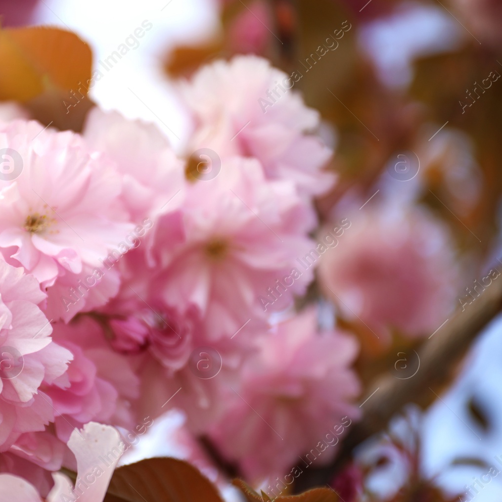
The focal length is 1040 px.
<question>How far is the pink flower bundle at (106, 278) from me, looking through this camera?
[1] 0.23 metres [2] 0.37 metres</question>
<answer>[1]</answer>
<question>How far away from the viewer does the blurred pink blossom at (291, 399) sit?
[1] 0.19 metres [2] 0.33 metres</question>
<answer>[2]</answer>
<question>What would a ruler say the blurred pink blossom at (291, 399) is, lengthwise?
[1] 0.05 metres [2] 0.11 metres [3] 0.02 metres</question>
<answer>[1]</answer>
